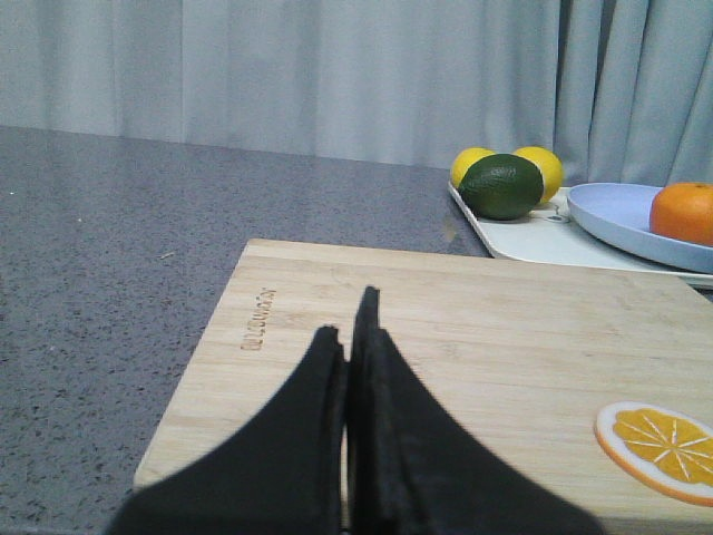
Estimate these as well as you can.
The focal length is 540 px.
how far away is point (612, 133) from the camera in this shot about 77.9 centimetres
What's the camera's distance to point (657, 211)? about 51.0 centimetres
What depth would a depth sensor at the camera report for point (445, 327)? about 30.9 centimetres
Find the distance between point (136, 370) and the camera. about 27.1 centimetres
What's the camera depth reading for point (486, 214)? about 55.0 centimetres
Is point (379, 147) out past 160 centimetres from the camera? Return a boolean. false
